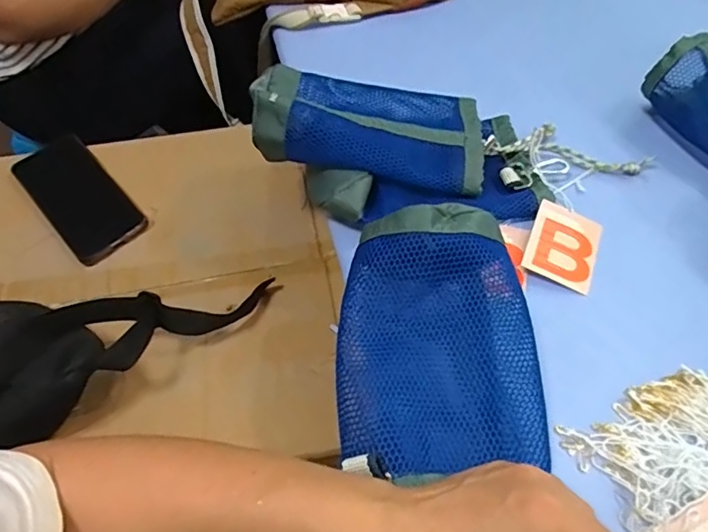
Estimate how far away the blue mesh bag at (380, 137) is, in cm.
50.0
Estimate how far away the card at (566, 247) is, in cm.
44.1
